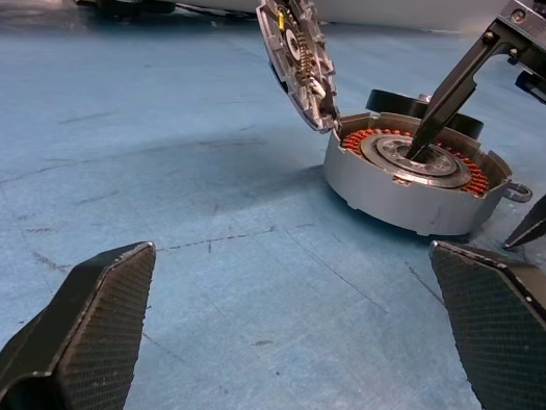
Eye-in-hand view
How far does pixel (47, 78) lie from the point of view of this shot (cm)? Roughly 30.9 centimeters.
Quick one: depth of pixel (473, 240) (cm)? 22.0 centimeters.
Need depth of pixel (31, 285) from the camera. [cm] Its depth is about 14.1 centimeters.
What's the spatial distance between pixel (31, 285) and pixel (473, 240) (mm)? Just about 210 millimeters.
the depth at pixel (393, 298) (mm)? 169 millimeters or so.
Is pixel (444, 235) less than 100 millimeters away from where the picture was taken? No
